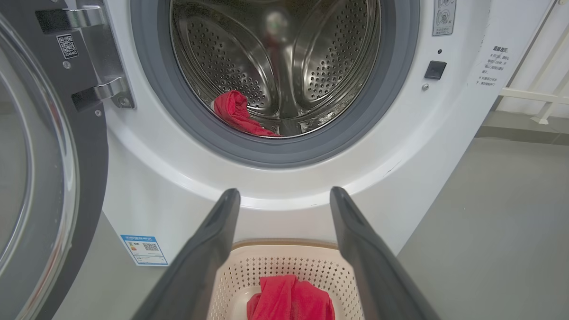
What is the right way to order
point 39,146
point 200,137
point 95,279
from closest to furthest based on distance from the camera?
point 39,146, point 200,137, point 95,279

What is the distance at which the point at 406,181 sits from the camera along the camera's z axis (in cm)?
37.8

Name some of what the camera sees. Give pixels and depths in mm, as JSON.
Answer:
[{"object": "basket", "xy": [265, 266], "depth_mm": 475}]

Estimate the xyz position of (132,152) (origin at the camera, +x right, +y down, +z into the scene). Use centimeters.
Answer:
(-22.1, -1.0, 33.2)

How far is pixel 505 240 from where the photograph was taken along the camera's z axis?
647 mm

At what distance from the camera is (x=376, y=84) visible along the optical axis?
0.310 m

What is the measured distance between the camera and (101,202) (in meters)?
0.289

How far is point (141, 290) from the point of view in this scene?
1.626 feet

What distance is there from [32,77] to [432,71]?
420 millimetres

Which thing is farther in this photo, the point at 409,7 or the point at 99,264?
the point at 99,264

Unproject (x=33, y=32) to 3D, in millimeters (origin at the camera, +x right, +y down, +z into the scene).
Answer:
(-212, -107, 178)

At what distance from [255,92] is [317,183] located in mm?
370

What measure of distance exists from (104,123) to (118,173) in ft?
0.377

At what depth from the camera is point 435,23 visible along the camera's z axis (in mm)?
255

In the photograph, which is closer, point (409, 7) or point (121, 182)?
point (409, 7)

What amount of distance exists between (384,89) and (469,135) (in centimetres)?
15.0

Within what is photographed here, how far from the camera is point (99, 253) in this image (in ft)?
1.822

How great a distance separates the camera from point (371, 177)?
0.379 metres
